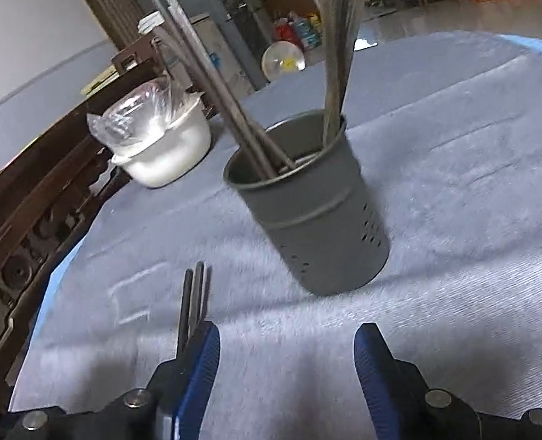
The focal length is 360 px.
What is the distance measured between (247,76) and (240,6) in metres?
0.837

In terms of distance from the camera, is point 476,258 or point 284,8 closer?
point 476,258

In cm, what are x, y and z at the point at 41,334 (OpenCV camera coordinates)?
(-32.9, 15.8, 41.6)

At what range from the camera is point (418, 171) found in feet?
0.989

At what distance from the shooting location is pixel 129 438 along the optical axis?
65 millimetres

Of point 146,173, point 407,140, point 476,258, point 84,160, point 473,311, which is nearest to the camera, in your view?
point 473,311

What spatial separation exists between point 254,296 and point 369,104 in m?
0.316

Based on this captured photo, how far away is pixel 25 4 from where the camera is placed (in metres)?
1.495

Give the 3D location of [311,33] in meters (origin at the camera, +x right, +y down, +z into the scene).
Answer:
(0.446, -2.160, 3.731)

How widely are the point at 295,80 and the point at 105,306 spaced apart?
1.833 ft

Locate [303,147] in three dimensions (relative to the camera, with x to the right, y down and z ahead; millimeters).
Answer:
(23, -51, 249)

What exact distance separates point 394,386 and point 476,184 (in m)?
0.233

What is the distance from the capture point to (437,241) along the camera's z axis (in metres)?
0.234

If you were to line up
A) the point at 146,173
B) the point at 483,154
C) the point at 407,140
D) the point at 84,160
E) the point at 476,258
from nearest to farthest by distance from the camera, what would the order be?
the point at 476,258 < the point at 483,154 < the point at 407,140 < the point at 146,173 < the point at 84,160

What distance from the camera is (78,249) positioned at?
572mm

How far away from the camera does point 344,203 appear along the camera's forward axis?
0.207 metres

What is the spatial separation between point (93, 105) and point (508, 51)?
821 millimetres

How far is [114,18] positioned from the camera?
2205 mm

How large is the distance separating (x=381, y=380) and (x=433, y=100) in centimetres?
39.6

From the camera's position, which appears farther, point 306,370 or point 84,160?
point 84,160

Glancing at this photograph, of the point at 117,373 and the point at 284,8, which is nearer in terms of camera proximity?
the point at 117,373

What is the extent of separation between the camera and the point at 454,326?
7.07 inches

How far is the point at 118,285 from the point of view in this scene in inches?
16.08
